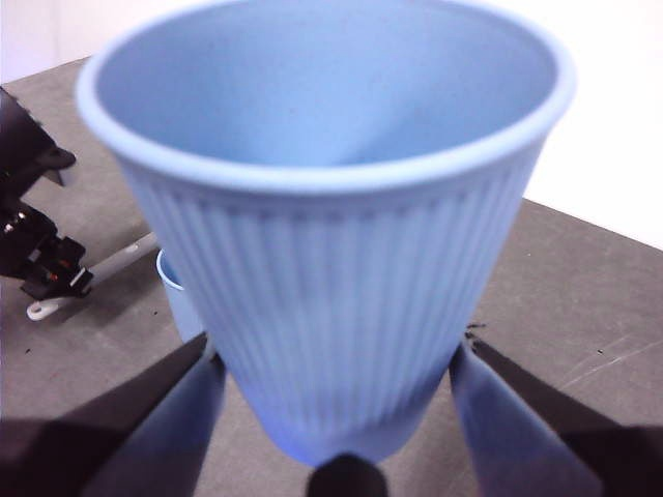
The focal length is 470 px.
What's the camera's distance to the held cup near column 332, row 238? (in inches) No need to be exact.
About 2 in.
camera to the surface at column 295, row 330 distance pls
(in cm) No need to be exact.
About 7 cm.
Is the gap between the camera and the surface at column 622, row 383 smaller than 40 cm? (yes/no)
No.
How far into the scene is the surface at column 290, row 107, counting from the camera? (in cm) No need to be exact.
About 11 cm.
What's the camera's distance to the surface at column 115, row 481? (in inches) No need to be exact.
About 3 in.
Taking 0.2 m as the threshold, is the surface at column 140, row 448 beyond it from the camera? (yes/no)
No.
